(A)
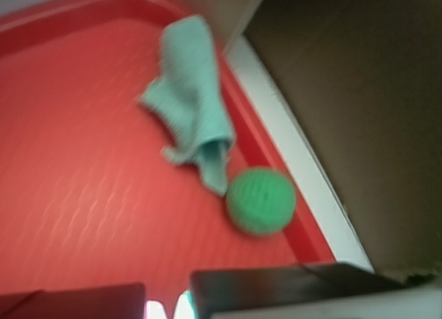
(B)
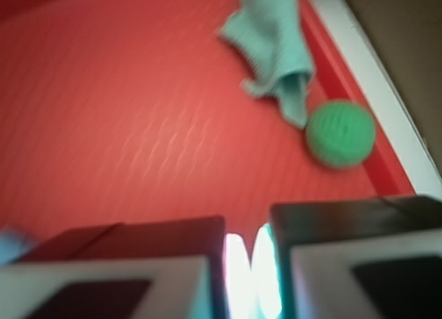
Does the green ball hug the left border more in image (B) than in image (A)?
No
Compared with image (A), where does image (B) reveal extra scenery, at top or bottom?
Bottom
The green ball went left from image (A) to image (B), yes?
No
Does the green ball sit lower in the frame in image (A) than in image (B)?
Yes
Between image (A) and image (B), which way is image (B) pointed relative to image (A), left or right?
Left
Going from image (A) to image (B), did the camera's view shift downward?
Yes
